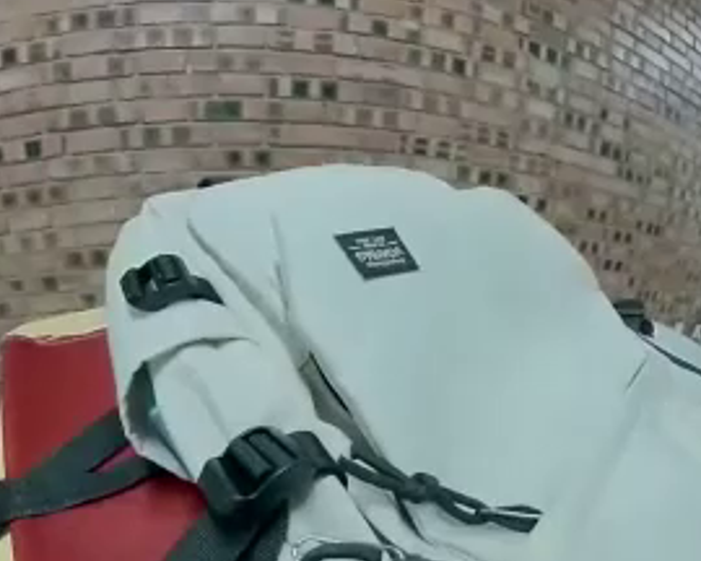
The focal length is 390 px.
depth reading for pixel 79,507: 151 millimetres.
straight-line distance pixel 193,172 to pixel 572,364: 959 millimetres.
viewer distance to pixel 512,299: 235 millimetres.
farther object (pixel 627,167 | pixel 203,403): Pixel 627,167.
